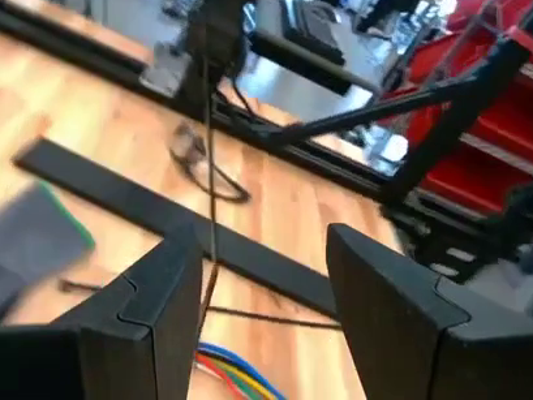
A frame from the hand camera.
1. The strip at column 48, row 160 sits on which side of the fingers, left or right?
Relative to the end effector, the strip at column 48, row 160 falls on the left.
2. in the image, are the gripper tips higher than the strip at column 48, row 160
No.
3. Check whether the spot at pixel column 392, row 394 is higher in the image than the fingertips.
No.
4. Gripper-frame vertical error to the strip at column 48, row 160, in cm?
The gripper's vertical error to the strip at column 48, row 160, expressed in its own frame, is 8.5 cm down.
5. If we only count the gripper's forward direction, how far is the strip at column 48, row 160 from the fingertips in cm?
Depth-wise, along the approach, the strip at column 48, row 160 lies in front of the fingers by 31.8 cm.
